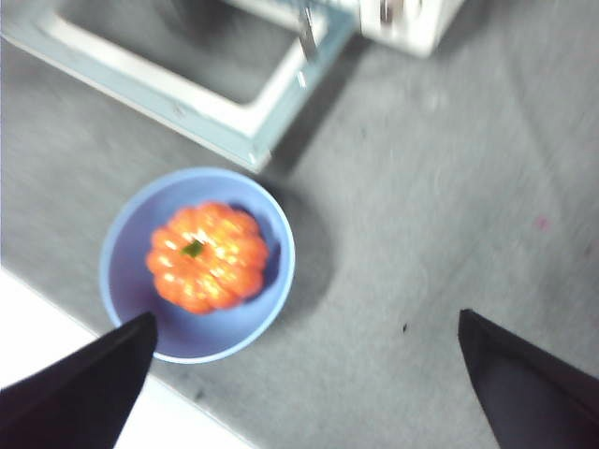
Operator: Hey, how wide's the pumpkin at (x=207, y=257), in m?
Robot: It's about 0.08 metres across.
